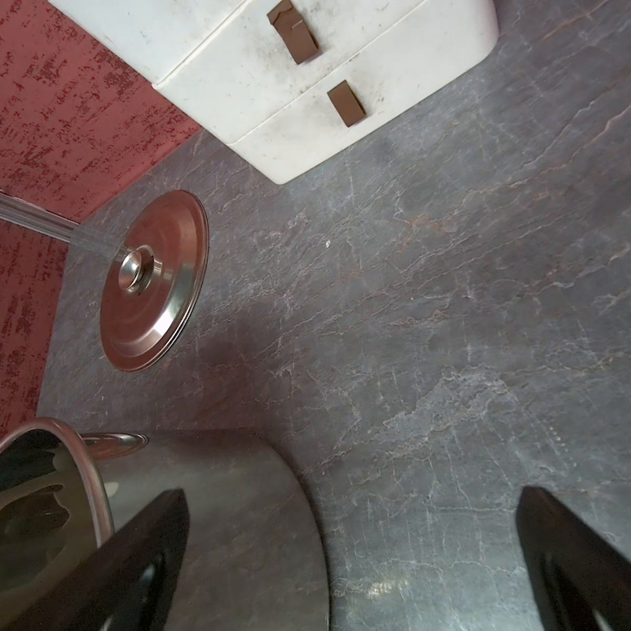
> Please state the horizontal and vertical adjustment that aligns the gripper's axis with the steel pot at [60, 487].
left by 25.6 centimetres / down by 18.5 centimetres
